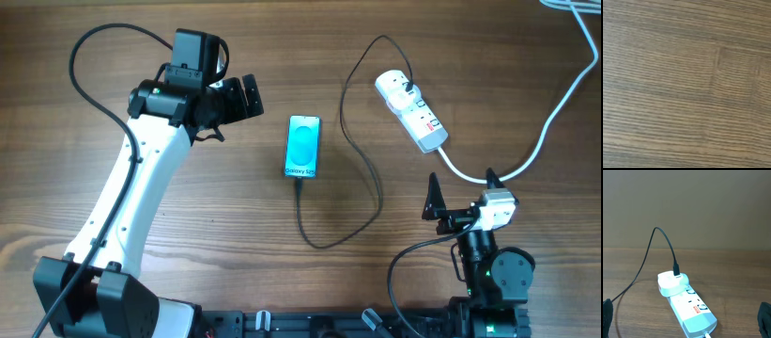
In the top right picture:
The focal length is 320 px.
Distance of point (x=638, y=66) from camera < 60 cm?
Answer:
yes
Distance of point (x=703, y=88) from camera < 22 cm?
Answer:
no
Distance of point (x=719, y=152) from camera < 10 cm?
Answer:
no
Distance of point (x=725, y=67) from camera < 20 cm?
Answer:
no
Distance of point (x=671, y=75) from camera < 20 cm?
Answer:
no
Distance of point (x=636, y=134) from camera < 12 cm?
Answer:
no
